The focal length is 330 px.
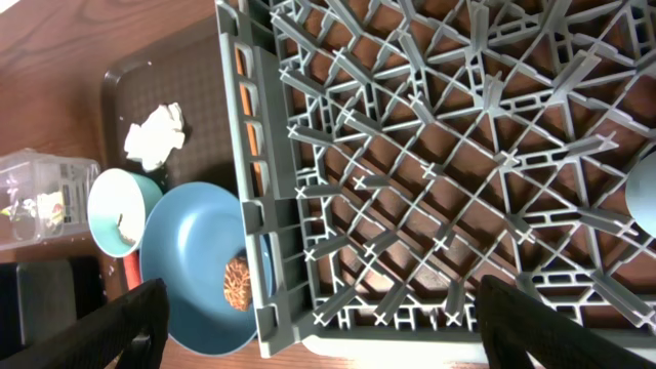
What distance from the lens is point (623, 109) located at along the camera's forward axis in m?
0.260

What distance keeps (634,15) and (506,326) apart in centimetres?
31.1

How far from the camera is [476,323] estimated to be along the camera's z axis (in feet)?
0.986

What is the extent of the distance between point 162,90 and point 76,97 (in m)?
0.213

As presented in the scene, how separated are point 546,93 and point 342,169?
19.5 centimetres

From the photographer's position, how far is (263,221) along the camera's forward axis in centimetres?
31.5

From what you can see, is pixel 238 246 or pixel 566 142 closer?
pixel 566 142

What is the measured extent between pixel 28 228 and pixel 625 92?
863 millimetres

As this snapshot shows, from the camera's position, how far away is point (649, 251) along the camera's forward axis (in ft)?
0.793

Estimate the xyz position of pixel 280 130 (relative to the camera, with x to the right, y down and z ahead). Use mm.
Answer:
(-48, -56, 359)

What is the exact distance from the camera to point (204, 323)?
0.424m

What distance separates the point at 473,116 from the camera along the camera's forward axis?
303 mm

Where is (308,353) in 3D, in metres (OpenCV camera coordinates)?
(-0.019, 0.197, 0.382)

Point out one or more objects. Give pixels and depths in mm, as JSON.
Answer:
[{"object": "dishwasher rack", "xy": [431, 134], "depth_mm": 322}]

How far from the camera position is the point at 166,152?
46.9 centimetres

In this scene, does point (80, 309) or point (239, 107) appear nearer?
point (239, 107)

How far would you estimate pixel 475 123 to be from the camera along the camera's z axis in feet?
0.966

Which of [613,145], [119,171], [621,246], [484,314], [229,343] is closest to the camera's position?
[484,314]
